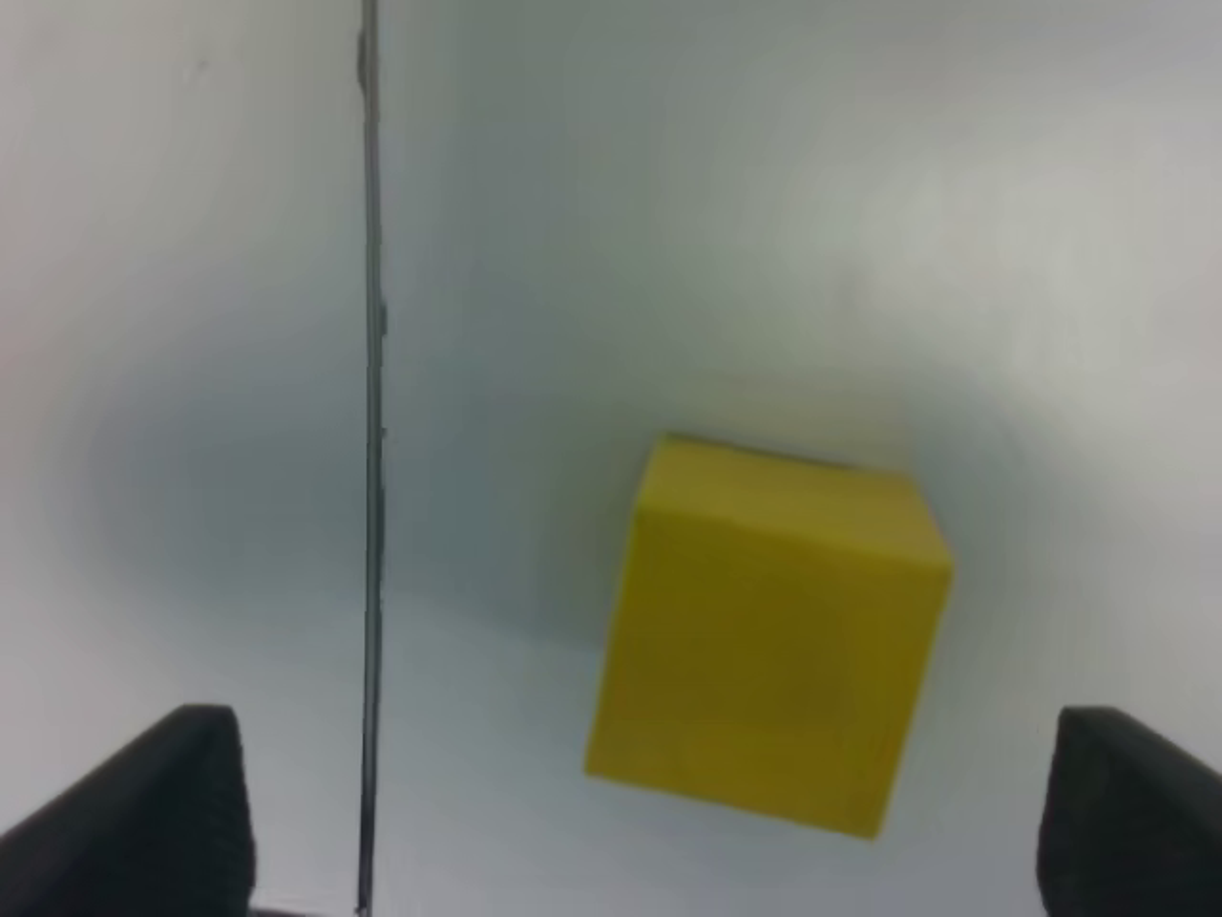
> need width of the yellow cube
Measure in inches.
1.6 inches
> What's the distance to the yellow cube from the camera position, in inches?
5.9 inches
